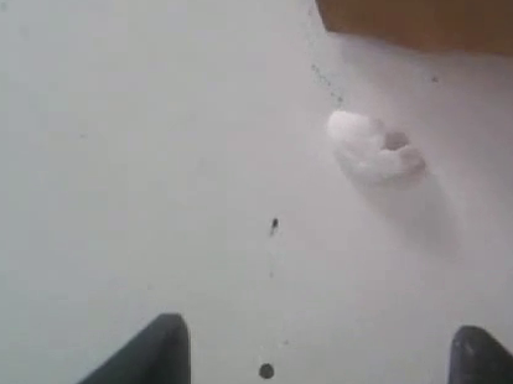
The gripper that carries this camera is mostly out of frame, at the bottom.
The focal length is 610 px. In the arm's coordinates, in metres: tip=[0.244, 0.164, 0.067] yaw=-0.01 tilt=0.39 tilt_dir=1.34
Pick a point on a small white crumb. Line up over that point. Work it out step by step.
Small white crumb: at (373, 152)
Going straight down, the gripper lands at: (301, 317)
Gap right in the picture ≈ 0.021 m
Gap up in the picture ≈ 0.048 m
Picture right, in the arm's axes = (cos(yaw), sin(yaw)) = (cos(-0.01), sin(-0.01)) = (1.000, -0.010)
Picture up, in the arm's axes = (-sin(yaw), cos(yaw)) = (0.010, 1.000)
Move = gap right × picture right + gap up × picture up = 0.021 × (1.000, -0.010) + 0.048 × (0.010, 1.000) = (0.021, 0.048) m
Goal = tip + move = (0.244, 0.164) + (0.021, 0.048) = (0.265, 0.212) m
Distance to move = √(0.021² + 0.048²) = 0.052 m
Lined up before the move (within 0.02 m)? 0.052 ≥ 0.02, so no
